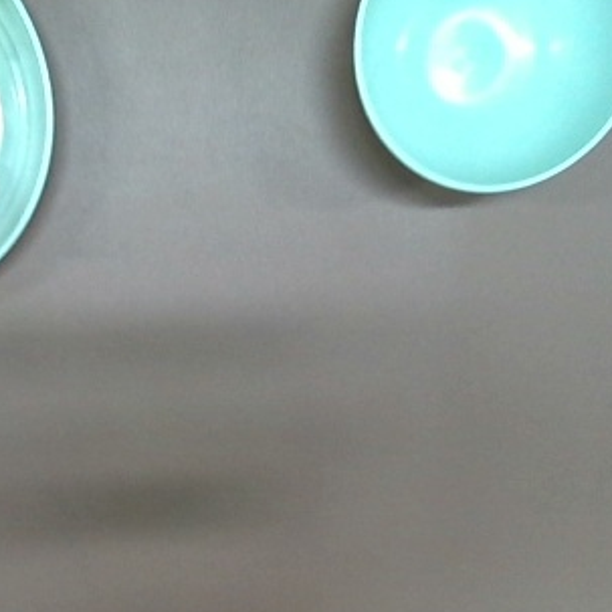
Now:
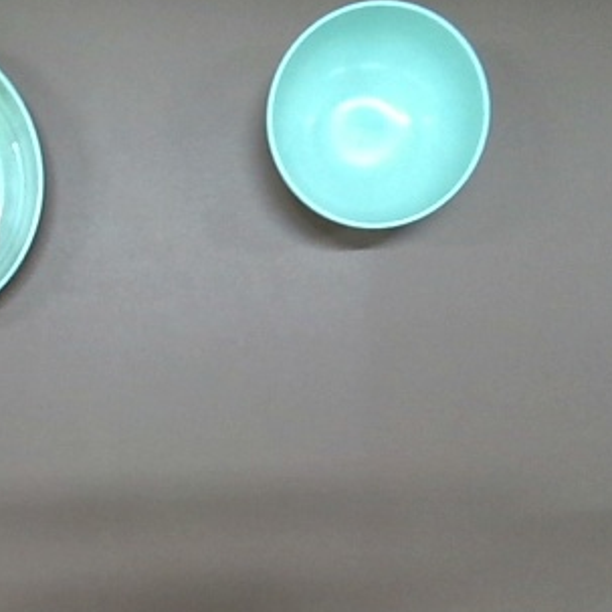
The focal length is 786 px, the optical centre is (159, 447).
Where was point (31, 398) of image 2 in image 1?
[39, 387]
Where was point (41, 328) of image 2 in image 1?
[51, 301]
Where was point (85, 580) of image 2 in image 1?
[106, 593]
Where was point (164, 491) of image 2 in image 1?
[199, 495]
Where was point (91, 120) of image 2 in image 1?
[114, 29]
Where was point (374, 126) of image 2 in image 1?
[485, 45]
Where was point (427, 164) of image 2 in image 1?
[551, 101]
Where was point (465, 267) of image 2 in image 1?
[578, 231]
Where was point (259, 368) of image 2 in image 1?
[318, 352]
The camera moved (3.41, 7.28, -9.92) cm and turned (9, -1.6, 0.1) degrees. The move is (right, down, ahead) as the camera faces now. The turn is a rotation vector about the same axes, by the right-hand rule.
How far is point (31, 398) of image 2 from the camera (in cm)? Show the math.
Same point in image 1: (39, 387)
Lens distortion: small
With the camera's turn undone = (39, 387) rotated by (-9, 1.6, -0.1) degrees = (61, 511)
Disparity in y = 511 - 398 = 113 px
Pixels from centre = 511 - 447 = 64 px
Depth = (focal length * move down - pixels from centre * move ahead) / disparity = (786 * 7.28 - 64 * (-9.92)) / 113 = (5722.08 - (-634.88)) / 113 = 6356.96 / 113 = 56.3 cm
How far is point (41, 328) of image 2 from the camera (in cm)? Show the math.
Same point in image 1: (51, 301)
Lens distortion: small
With the camera's turn undone = (51, 301) rotated by (-9, 1.6, -0.1) degrees = (75, 427)
Disparity in y = 427 - 328 = 99 px
Pixels from centre = 427 - 447 = -20 px
Depth = (focal length * move down - pixels from centre * move ahead) / disparity = (786 * 7.28 - (-20) * (-9.92)) / 99 = (5722.08 - 198.4) / 99 = 5523.68 / 99 = 55.8 cm
